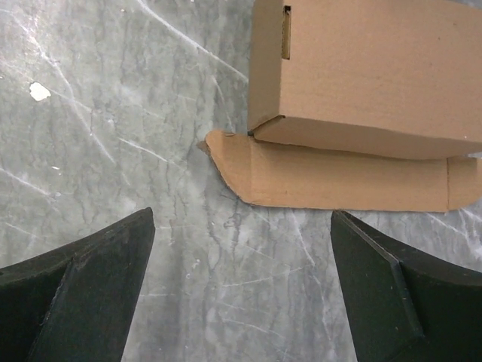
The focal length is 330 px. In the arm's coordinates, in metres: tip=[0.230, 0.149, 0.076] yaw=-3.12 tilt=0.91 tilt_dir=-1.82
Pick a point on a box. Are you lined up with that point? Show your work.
Box: at (382, 75)
Spot straight below the gripper: (212, 207)
Offset right in the picture ≈ 0.093 m
Offset up in the picture ≈ 0.080 m
Picture right, in the arm's axes = (cos(yaw), sin(yaw)) = (cos(-3.12), sin(-3.12)) = (-1.000, -0.022)
Picture up, in the arm's axes = (-sin(yaw), cos(yaw)) = (0.022, -1.000)
Move = offset right × picture right + offset up × picture up = 0.093 × (-1.000, -0.022) + 0.080 × (0.022, -1.000) = (-0.091, -0.082) m
Goal = tip + move = (0.230, 0.149) + (-0.091, -0.082) = (0.139, 0.067) m
Distance to move = √((-0.091)² + (-0.082)²) = 0.122 m
Lined up (within 0.02 m)? 0.122 ≥ 0.02, so no
